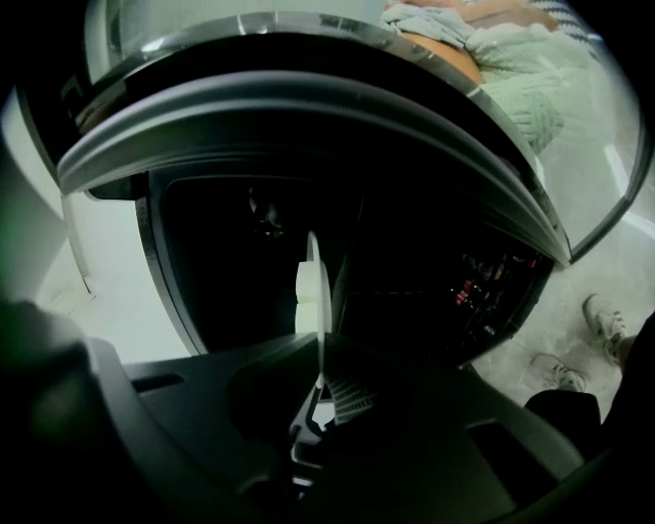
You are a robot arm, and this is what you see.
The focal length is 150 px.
Q: Report the depth difference of the surface at (x=185, y=273) with respect to the surface at (x=341, y=393). Give it in cm.
A: roughly 2.4 cm
Q: Estimate the true distance between the surface at (x=341, y=393) and the surface at (x=185, y=273). Give it in cm.
A: roughly 15.4 cm
Q: i need the depth for the surface at (x=197, y=326)
Give it in cm.
A: roughly 11.9 cm
